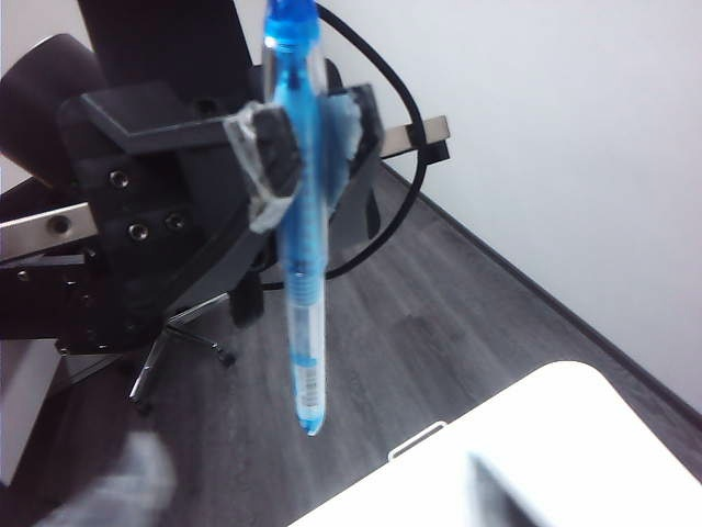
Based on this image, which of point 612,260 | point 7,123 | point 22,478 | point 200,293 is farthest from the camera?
point 22,478

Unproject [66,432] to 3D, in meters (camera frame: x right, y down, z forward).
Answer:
(-1.428, 0.834, 2.459)

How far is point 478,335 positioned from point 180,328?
1.583 metres

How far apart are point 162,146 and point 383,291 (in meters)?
2.093

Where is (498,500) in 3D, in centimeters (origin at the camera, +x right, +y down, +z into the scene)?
(2.4, 4.1, 8.6)

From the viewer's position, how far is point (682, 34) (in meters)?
0.742

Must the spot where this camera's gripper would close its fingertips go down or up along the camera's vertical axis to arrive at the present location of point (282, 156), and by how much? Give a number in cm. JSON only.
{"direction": "up", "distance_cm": 5.9}

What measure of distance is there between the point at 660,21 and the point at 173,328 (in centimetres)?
240.8

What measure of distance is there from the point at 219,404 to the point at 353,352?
2.060 feet

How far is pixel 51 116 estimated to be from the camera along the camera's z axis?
203mm

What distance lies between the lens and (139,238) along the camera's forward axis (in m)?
0.144

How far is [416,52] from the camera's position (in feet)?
5.615

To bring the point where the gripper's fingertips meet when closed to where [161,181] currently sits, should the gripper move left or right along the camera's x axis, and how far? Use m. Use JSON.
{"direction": "left", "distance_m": 0.048}

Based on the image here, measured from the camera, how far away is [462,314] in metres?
1.859

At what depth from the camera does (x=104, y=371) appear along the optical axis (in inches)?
110.15

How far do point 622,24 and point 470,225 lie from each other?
1.213m

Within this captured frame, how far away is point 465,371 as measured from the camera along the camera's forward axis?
5.369 feet

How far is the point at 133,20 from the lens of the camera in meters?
0.161

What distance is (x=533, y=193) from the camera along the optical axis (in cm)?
140.5

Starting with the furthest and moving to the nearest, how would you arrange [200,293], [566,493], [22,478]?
[22,478]
[566,493]
[200,293]

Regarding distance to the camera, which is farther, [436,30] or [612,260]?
[436,30]

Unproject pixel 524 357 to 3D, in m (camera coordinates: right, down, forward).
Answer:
(0.528, 0.301, 1.578)

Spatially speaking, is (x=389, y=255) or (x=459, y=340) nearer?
(x=459, y=340)

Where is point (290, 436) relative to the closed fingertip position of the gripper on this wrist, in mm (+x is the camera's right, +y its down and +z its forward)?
(-230, 583, 1684)

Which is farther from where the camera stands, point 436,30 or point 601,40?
point 436,30

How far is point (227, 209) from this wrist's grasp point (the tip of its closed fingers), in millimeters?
73

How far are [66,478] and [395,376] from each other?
1560 mm
